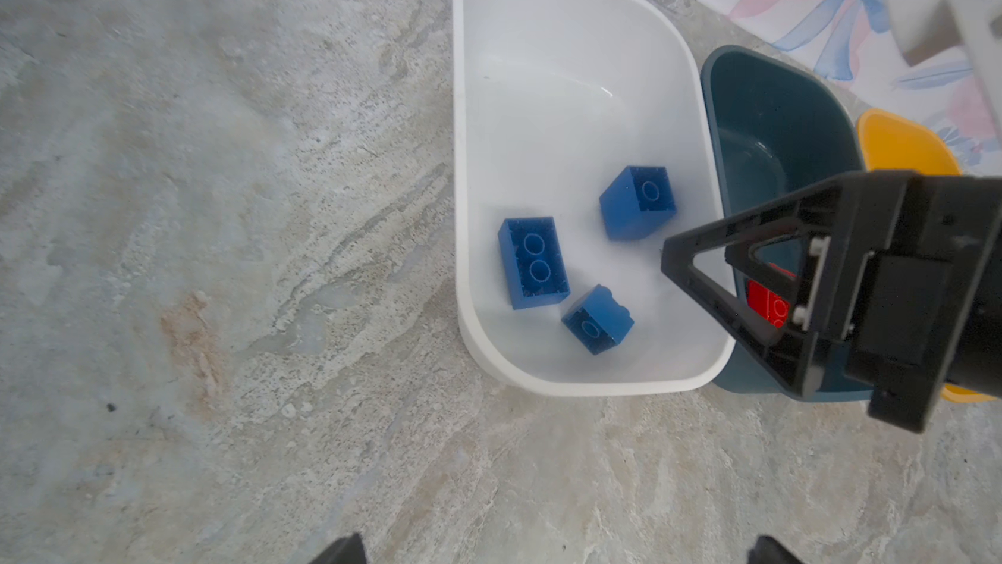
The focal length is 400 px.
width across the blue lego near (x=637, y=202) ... 1.9 inches
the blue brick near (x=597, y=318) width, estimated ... 1.3 inches
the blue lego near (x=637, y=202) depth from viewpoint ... 10.0 inches
